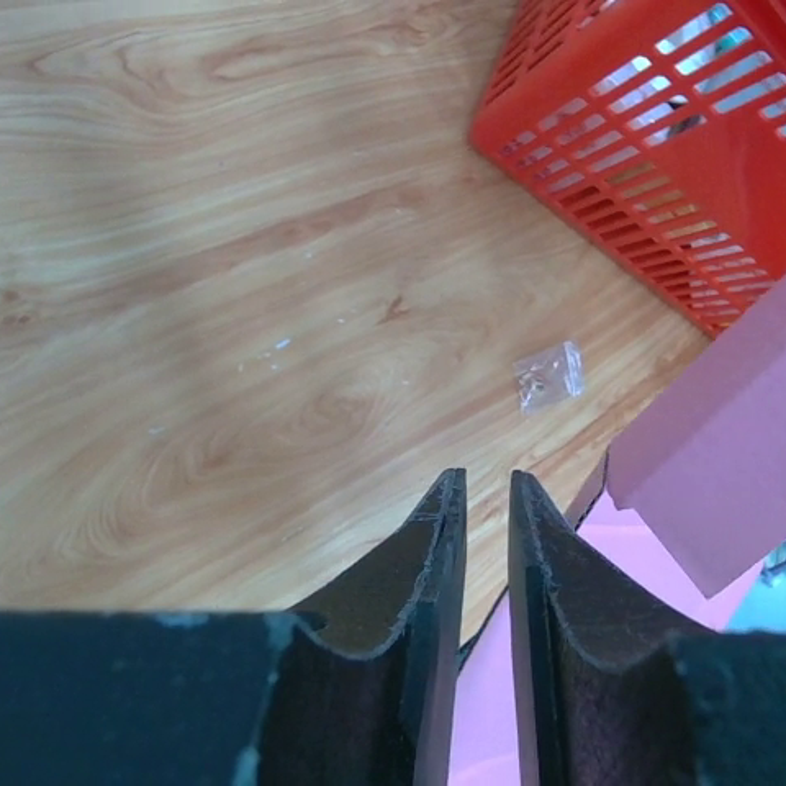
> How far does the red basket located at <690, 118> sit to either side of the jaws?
right 10.6 cm
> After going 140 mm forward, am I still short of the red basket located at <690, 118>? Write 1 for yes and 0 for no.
1
